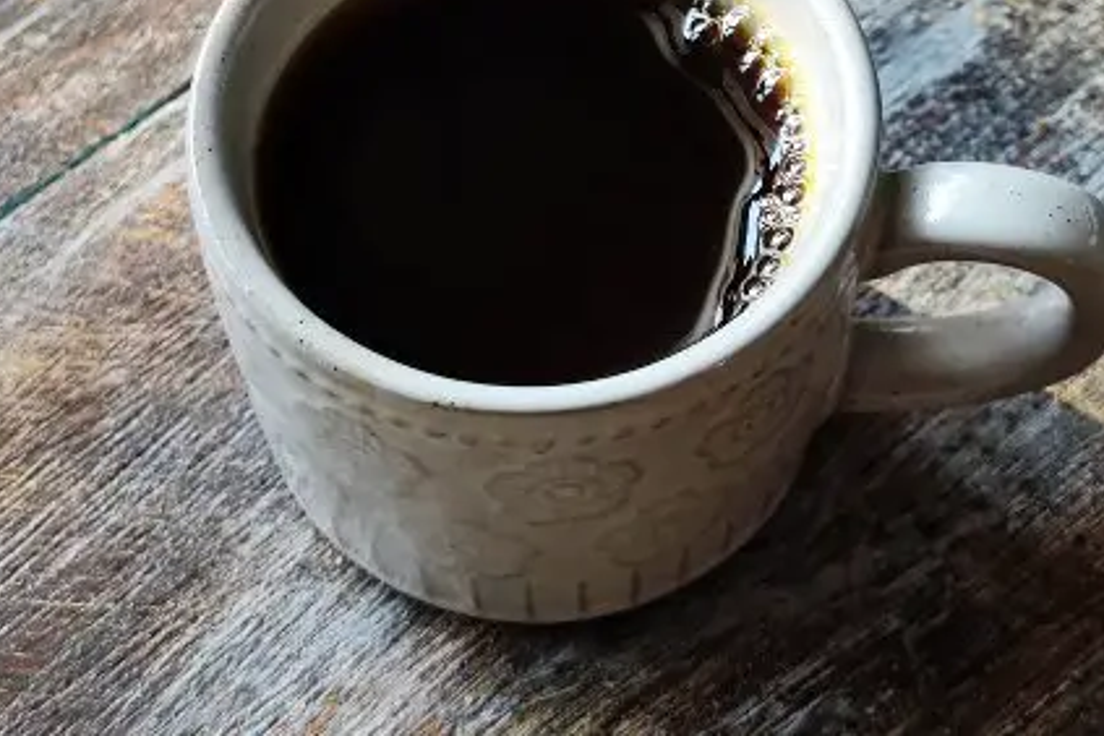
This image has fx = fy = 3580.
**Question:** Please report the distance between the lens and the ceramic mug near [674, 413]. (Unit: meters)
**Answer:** 0.423 m

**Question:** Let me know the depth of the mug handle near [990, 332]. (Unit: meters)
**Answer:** 0.462 m

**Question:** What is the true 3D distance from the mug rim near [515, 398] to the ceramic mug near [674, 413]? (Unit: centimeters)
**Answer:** 2.0 cm

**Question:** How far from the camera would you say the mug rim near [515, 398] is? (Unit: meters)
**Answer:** 0.415 m

